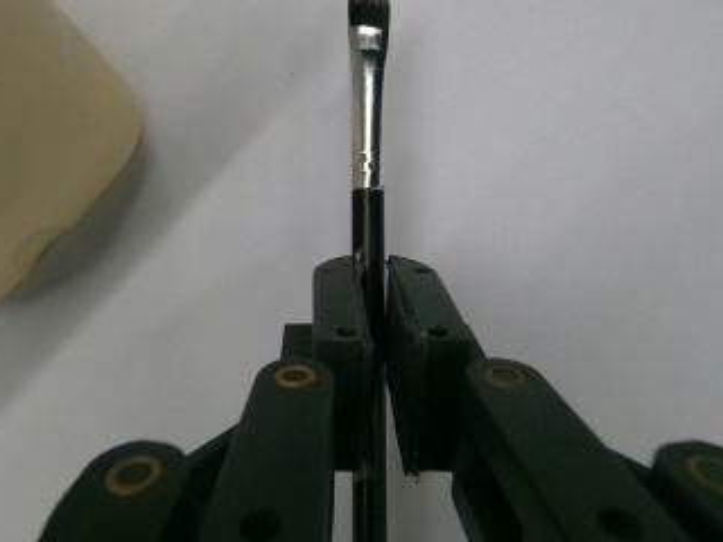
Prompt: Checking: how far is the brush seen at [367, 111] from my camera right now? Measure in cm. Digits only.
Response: 9.7

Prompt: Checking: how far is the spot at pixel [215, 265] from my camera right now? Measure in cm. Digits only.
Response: 13.5

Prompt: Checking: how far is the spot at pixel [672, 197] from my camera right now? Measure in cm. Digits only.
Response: 13.3

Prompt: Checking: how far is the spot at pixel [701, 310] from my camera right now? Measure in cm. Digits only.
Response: 12.8

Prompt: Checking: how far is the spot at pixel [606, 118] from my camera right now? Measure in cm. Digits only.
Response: 13.7

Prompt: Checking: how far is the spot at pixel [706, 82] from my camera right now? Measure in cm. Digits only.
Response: 13.8

